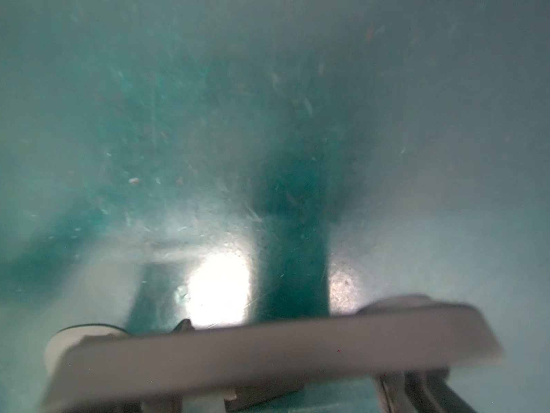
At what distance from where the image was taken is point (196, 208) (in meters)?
0.136

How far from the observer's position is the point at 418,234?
13.1 centimetres

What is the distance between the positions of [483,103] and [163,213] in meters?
0.178

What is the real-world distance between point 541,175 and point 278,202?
0.138 meters

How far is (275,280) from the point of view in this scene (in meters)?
0.145

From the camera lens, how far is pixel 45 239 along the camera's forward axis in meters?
0.150

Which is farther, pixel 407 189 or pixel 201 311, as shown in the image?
pixel 201 311

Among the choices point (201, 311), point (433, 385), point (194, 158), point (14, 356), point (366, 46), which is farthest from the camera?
point (14, 356)

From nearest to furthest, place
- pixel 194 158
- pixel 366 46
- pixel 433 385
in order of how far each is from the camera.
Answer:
pixel 433 385
pixel 366 46
pixel 194 158

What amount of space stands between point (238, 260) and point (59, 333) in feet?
0.462

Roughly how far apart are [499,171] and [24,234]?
27.8cm

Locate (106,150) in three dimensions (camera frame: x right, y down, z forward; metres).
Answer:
(-0.094, -0.029, 0.132)

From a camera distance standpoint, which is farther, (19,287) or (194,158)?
(19,287)

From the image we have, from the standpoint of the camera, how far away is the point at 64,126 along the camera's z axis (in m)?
0.130

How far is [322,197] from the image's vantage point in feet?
0.424

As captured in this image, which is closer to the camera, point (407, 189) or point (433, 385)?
point (433, 385)

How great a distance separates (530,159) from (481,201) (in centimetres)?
2.9

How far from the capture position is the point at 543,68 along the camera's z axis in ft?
0.343

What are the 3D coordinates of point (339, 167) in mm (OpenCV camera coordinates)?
(35, -20, 124)

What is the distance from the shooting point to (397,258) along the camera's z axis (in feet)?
0.444

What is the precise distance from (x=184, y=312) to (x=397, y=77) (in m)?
0.178

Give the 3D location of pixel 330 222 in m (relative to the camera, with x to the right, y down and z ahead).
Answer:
(0.032, 0.008, 0.133)

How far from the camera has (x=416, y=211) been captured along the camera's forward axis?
12.7cm
